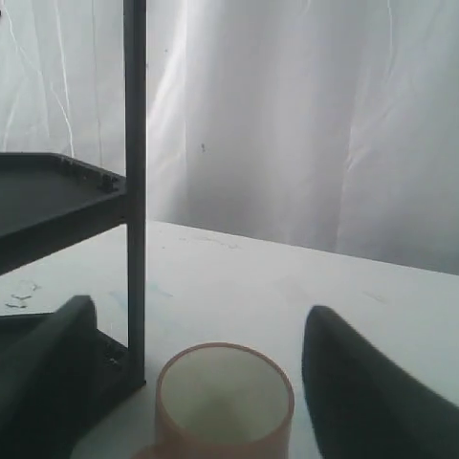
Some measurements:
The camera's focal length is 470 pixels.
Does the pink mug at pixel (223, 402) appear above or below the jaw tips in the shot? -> Below.
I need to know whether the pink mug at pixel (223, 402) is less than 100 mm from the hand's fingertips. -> Nope.
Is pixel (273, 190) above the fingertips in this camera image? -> Yep.
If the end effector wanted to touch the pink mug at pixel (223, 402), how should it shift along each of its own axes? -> 14 mm to the right, then 135 mm down, then 124 mm forward.
